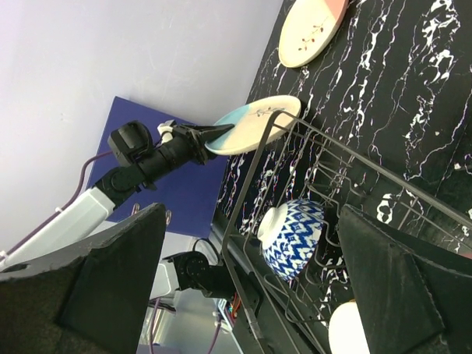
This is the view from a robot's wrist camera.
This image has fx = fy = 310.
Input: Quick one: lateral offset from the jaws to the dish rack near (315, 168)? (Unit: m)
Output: Right: 0.111 m.
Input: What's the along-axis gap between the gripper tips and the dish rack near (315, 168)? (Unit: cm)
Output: ~25.6 cm.
